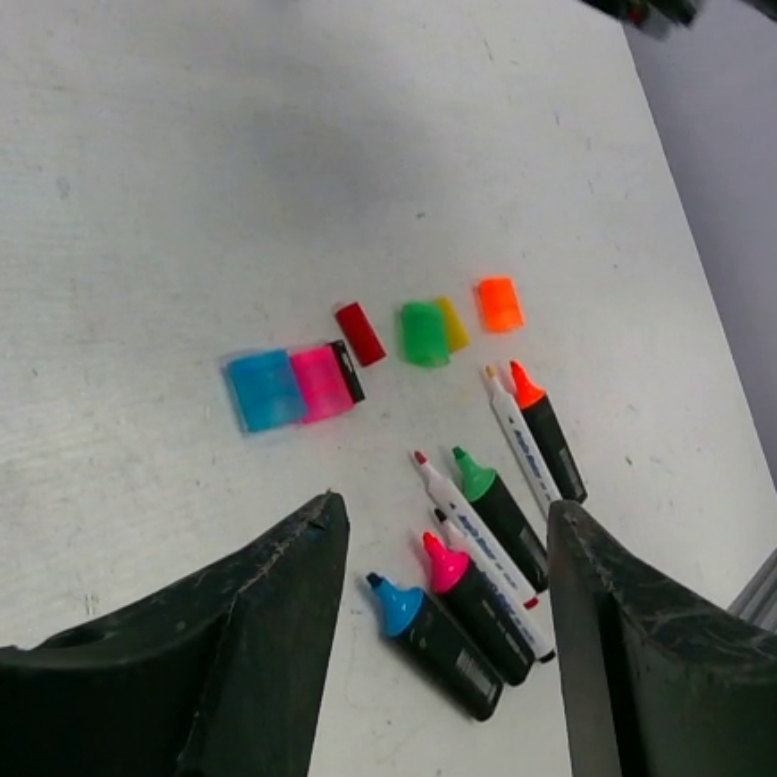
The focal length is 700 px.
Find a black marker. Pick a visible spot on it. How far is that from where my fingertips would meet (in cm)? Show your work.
Where the fingertips would meet: at (443, 514), depth ≈ 14.9 cm
Black marker: at (417, 624), depth ≈ 31.4 cm
Ahead = object depth − fingertip depth = 31.4 − 14.9 = 16.5 cm
Right of the fingertips ≈ -1.8 cm
Down from the fingertips ≈ 6.8 cm
Distance = √(ahead² + right² + down²) = √(16.5² + (-1.8)² + 6.8²) = 17.9 cm
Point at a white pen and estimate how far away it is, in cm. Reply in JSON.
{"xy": [536, 634], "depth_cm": 38.4}
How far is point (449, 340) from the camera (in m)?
0.389
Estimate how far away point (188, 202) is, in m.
0.294
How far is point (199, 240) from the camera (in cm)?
29.4
